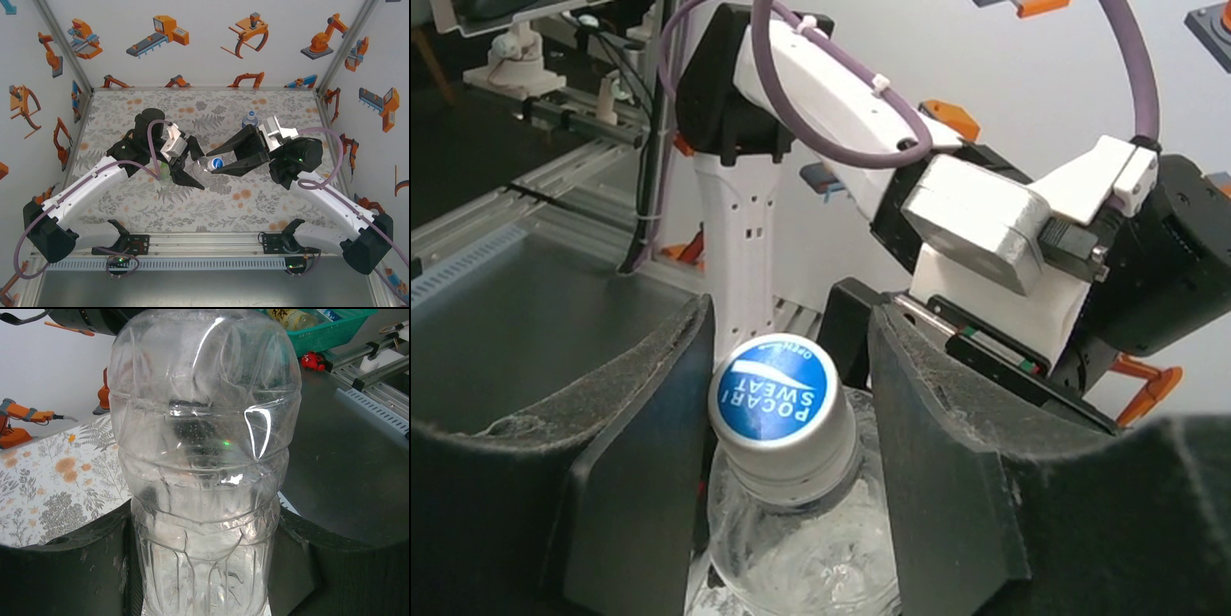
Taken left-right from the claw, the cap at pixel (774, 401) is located 0.3 centimetres to the left.
